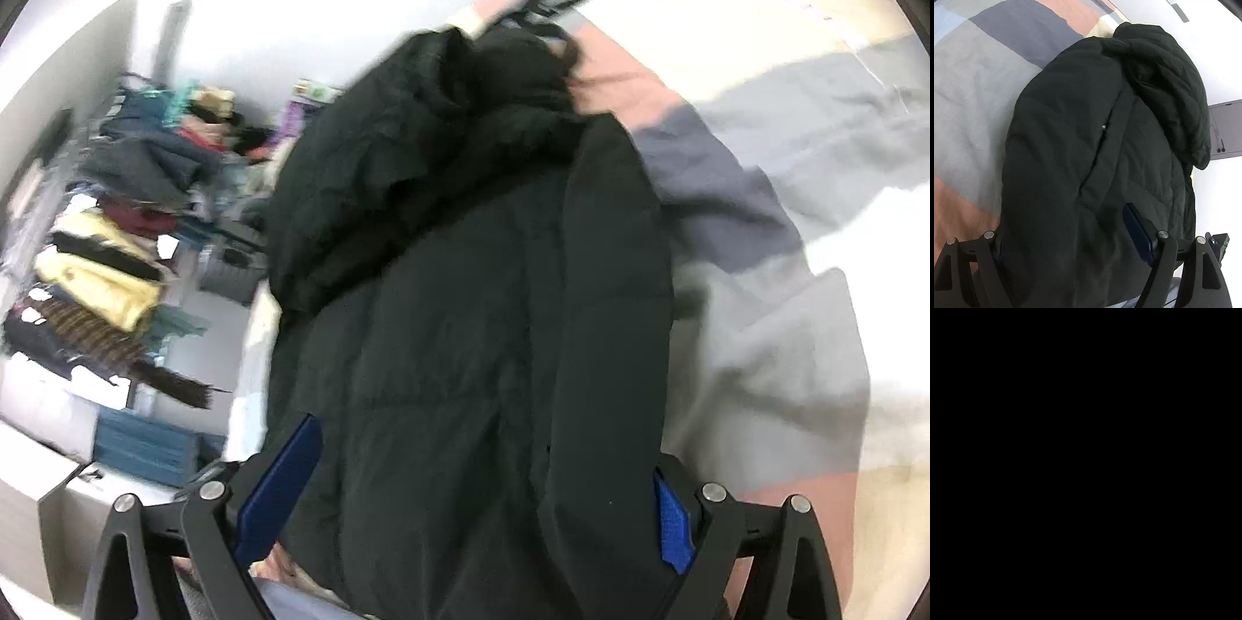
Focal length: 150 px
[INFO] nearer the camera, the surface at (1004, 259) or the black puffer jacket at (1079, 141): surface at (1004, 259)
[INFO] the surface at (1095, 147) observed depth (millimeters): 129
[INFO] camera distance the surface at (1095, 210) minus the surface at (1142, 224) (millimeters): 35
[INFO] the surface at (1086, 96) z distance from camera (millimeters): 120
